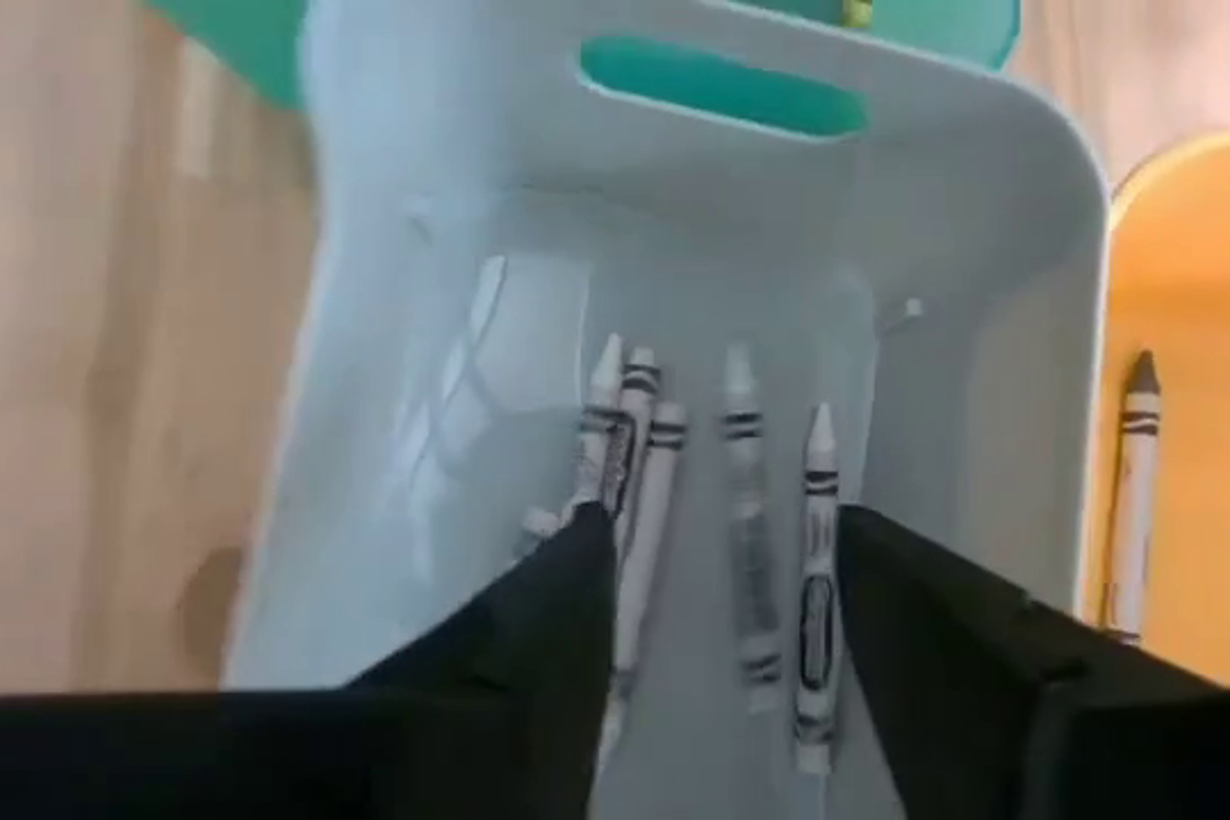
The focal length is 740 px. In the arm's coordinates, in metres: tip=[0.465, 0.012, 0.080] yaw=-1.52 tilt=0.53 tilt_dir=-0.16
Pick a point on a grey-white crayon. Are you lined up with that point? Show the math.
Grey-white crayon: at (752, 561)
Where the gripper would land: (670, 531)
Offset right in the image ≈ 0.022 m
Offset up in the image ≈ -0.007 m
Image right, in the arm's axes = (cos(yaw), sin(yaw)) = (cos(-1.52), sin(-1.52)) = (0.051, -0.999)
Image up, in the arm's axes = (-sin(yaw), cos(yaw)) = (0.999, 0.051)
Move = offset right * image right + offset up * image up = 0.022 * (0.051, -0.999) + (-0.007) * (0.999, 0.051) = (-0.006, -0.022) m
Goal = tip + move = (0.465, 0.012) + (-0.006, -0.022) = (0.459, -0.010) m
Distance to move = sqrt((-0.006)^2 + (-0.022)^2) = 0.023 m
Lined up (within 0.02 m)? 0.023 >= 0.02, so no
